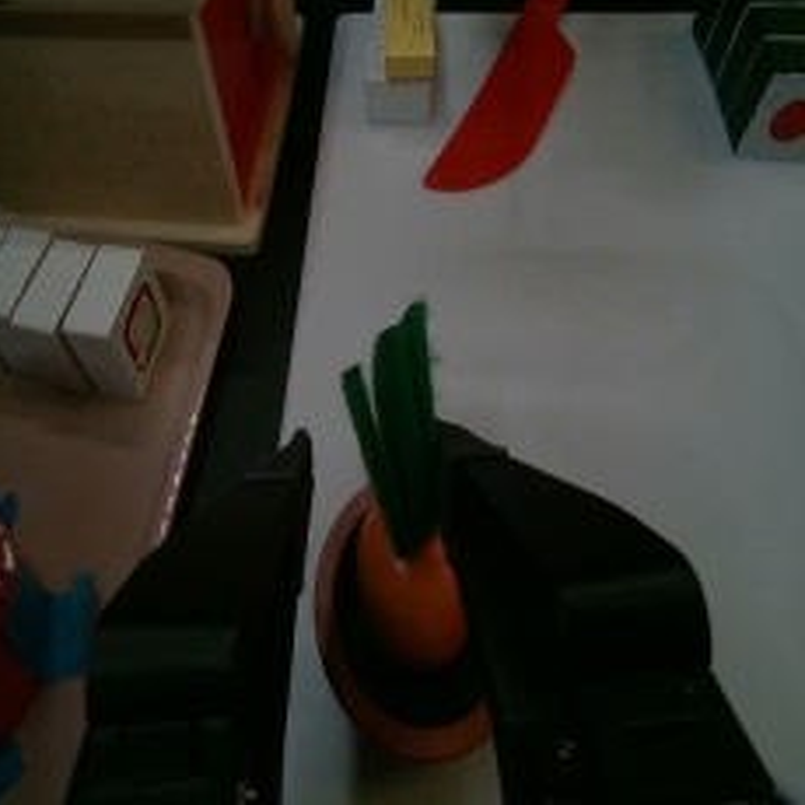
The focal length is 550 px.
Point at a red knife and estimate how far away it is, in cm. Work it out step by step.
Position in the image: (512, 110)
Edge pixels: (503, 49), (564, 82)
Size in pixels = sqrt((564 - 503)^2 + (82 - 49)^2) = 69 px
Real size: about 3.8 cm
Distance from the camera = focal length * real size / size in pixels = 550 * 3.8 / 69 = 30.3 cm
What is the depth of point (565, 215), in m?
0.272
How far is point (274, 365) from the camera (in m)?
0.244
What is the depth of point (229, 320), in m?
0.256
